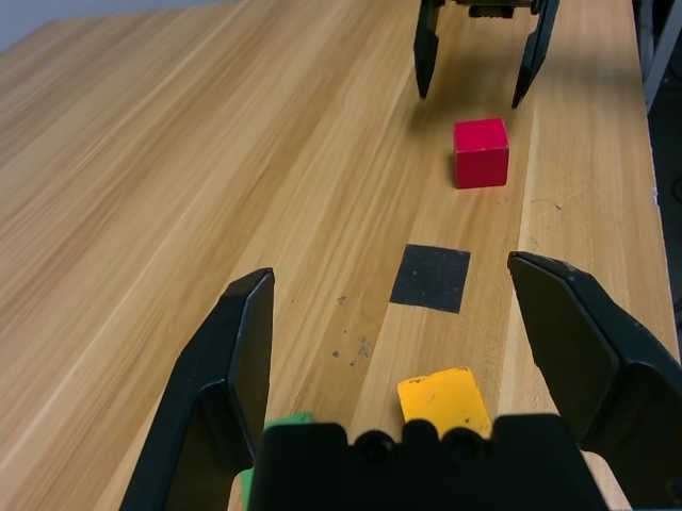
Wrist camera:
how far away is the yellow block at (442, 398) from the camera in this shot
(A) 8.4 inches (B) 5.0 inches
A
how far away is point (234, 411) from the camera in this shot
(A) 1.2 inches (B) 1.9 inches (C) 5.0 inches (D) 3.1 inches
D
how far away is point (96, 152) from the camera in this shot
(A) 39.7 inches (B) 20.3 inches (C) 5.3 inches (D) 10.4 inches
B
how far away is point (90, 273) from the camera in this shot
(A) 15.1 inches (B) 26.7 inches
A
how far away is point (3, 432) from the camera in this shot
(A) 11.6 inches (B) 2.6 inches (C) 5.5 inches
A
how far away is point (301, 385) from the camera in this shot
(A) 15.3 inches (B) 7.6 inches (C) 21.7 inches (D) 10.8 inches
D
